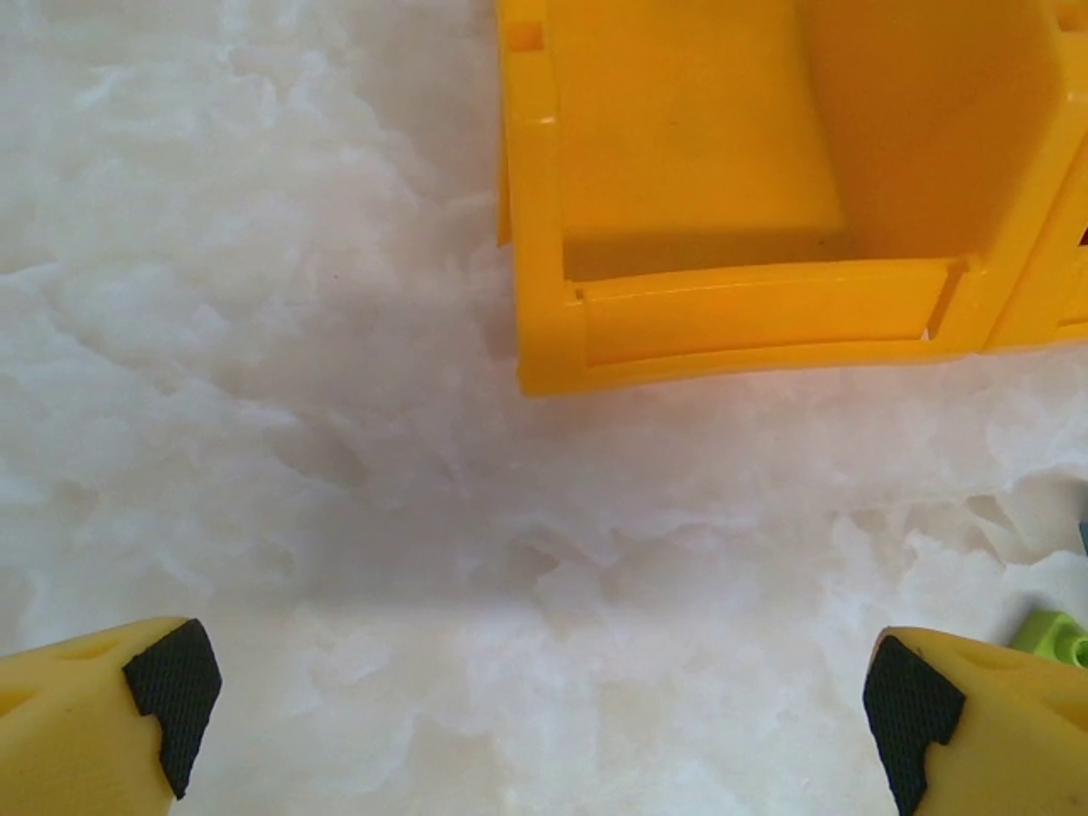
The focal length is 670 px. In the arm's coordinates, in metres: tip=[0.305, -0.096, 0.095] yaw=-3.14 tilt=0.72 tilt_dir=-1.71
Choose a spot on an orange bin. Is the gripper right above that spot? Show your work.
Orange bin: pixel (750, 182)
Going straight down, the gripper lands at: (498, 627)
Offset right in the picture ≈ 0.076 m
Offset up in the picture ≈ 0.133 m
Picture right, in the arm's axes = (cos(yaw), sin(yaw)) = (cos(-3.14), sin(-3.14)) = (-1.000, -0.002)
Picture up, in the arm's axes = (-sin(yaw), cos(yaw)) = (0.002, -1.000)
Move = offset right * picture right + offset up * picture up = 0.076 * (-1.000, -0.002) + 0.133 * (0.002, -1.000) = (-0.076, -0.133) m
Goal = tip + move = (0.305, -0.096) + (-0.076, -0.133) = (0.229, -0.229) m
Distance to move = sqrt((-0.076)^2 + (-0.133)^2) = 0.153 m
Lined up (within 0.02 m)? 0.153 >= 0.02, so no
